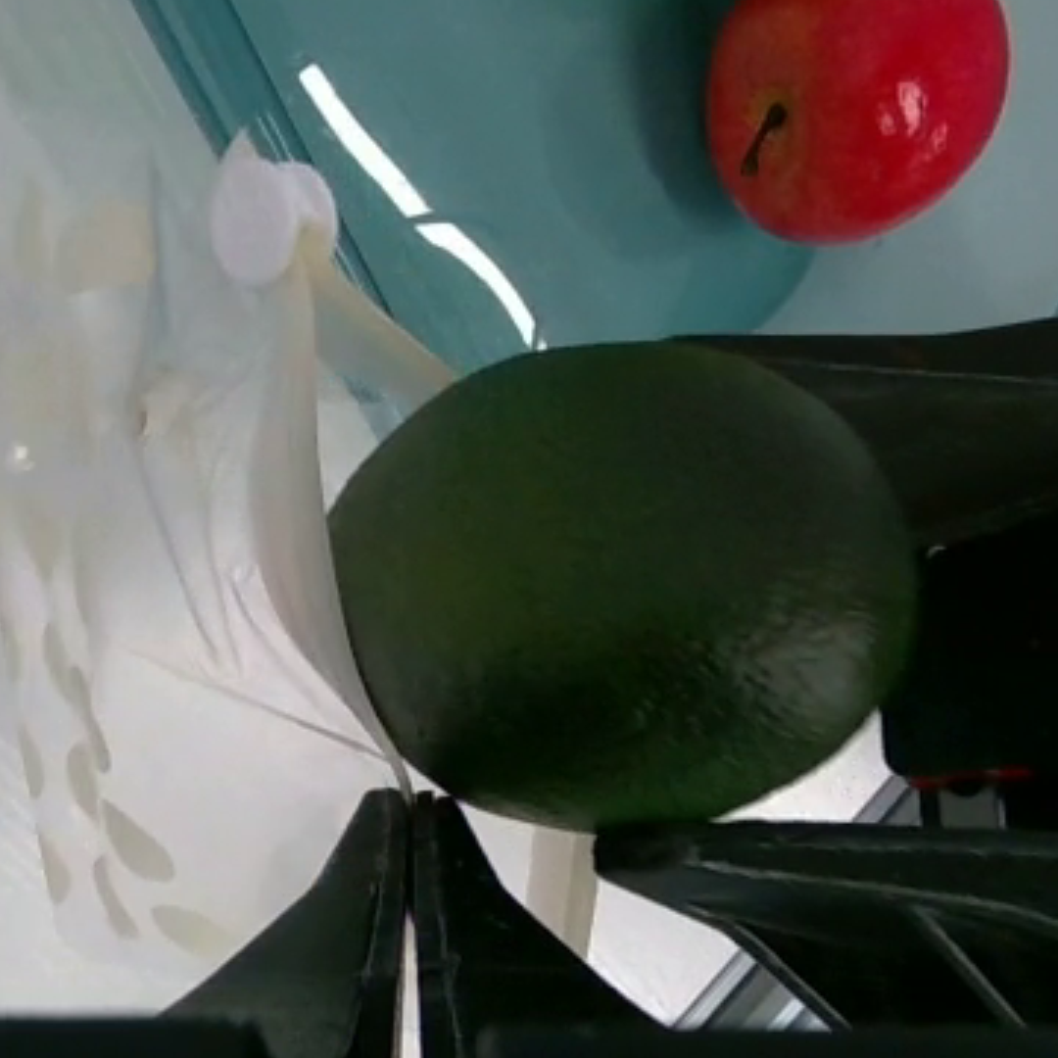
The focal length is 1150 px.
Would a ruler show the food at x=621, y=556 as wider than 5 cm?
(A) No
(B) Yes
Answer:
B
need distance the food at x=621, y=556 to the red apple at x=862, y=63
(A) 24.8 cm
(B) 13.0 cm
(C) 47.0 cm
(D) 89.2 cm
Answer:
A
